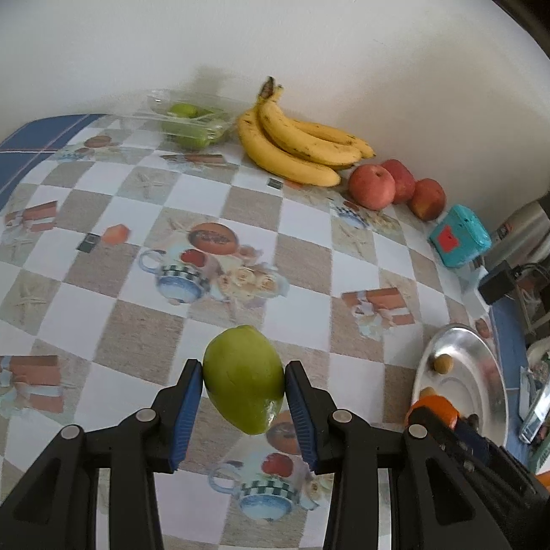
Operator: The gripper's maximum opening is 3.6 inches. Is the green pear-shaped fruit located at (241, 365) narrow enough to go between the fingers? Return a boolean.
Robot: True
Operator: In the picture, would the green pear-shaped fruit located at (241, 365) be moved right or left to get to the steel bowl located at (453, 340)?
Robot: right
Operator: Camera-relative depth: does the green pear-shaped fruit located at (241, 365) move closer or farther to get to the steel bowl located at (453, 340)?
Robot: farther
